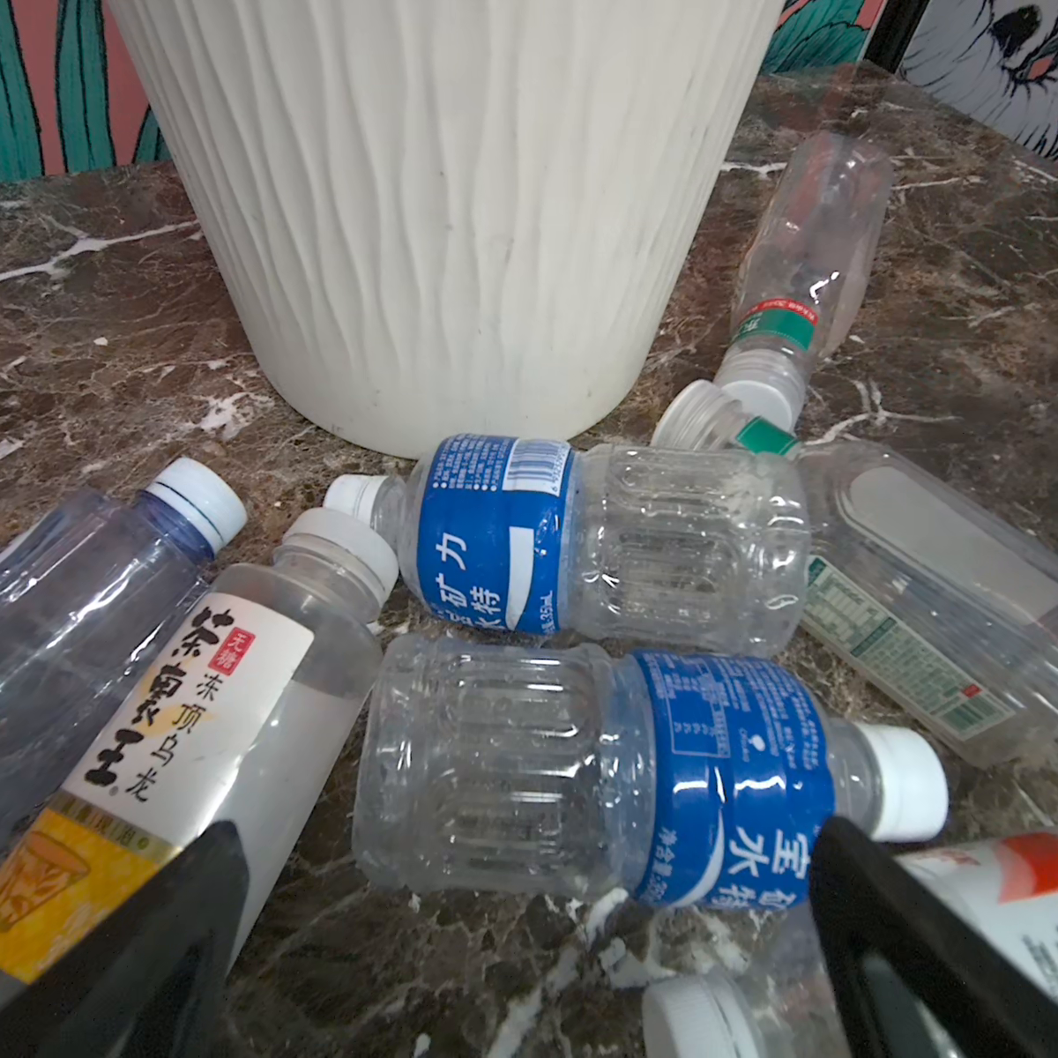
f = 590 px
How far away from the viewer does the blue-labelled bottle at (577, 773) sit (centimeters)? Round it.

15 centimeters

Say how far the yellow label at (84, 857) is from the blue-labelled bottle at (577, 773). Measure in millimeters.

110 millimeters

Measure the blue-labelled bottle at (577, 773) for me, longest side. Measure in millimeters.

159 millimeters

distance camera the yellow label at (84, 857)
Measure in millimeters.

129 millimeters

